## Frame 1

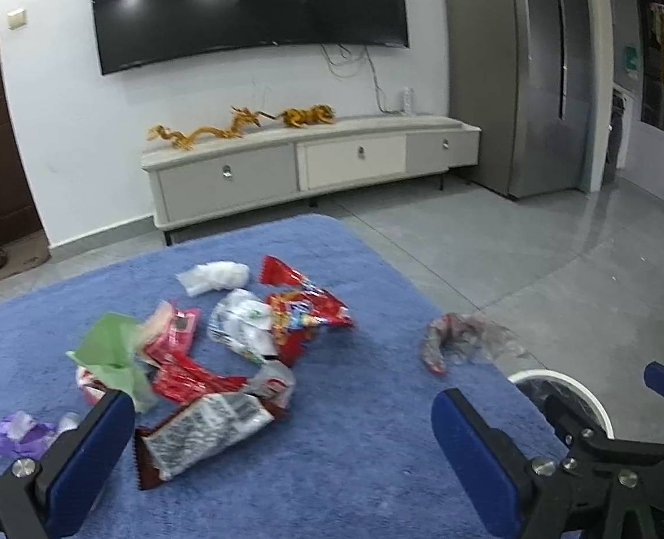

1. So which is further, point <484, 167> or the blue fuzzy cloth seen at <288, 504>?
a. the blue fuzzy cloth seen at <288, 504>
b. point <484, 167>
b.
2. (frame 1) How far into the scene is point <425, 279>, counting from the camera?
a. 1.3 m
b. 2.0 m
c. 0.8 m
a.
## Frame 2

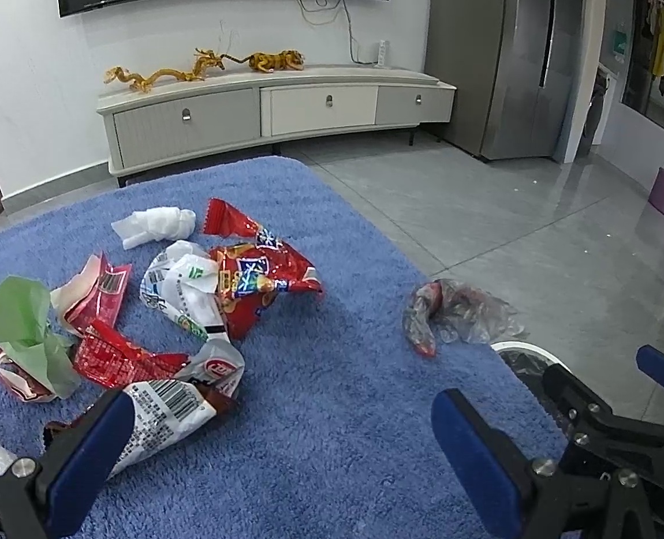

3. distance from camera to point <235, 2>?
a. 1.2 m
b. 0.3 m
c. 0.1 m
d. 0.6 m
a.
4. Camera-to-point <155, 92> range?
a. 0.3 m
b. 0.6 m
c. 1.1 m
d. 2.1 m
c.
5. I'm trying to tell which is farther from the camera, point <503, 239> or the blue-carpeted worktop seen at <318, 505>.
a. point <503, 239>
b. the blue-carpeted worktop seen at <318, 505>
a.
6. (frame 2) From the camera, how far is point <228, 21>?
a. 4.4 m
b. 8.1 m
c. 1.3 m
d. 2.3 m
c.
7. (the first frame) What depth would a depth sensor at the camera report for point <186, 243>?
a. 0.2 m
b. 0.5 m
b.
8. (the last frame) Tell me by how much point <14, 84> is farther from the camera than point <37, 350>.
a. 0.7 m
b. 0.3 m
a.
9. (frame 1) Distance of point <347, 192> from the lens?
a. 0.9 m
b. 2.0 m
b.
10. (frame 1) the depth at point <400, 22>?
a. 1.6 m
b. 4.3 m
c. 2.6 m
a.
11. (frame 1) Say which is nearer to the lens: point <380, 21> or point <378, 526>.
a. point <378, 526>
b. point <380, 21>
a.
